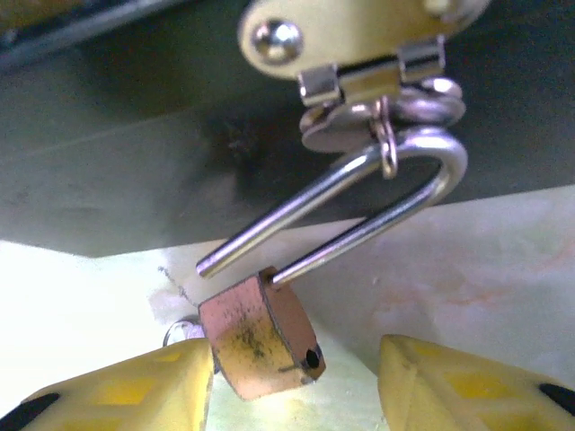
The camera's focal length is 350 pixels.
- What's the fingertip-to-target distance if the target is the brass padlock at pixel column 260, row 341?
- 1.5 cm
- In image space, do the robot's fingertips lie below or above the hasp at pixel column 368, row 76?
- below
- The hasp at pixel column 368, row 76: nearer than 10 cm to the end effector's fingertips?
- yep
